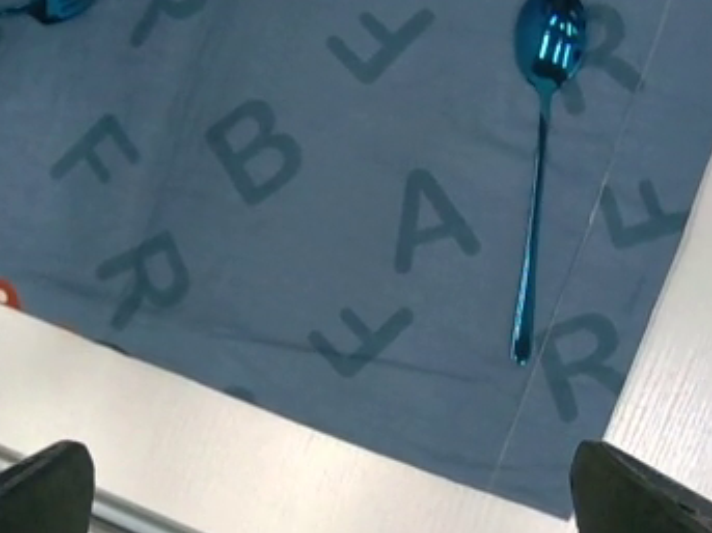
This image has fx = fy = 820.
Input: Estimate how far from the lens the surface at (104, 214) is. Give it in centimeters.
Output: 51.7 centimeters
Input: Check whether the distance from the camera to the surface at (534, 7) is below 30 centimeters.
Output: No
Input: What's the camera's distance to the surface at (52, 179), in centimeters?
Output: 52.4 centimeters
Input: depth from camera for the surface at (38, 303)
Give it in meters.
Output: 0.522 meters
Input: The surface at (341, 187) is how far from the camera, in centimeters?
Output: 49.4 centimeters
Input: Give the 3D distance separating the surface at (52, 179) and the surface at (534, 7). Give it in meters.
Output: 0.311 meters
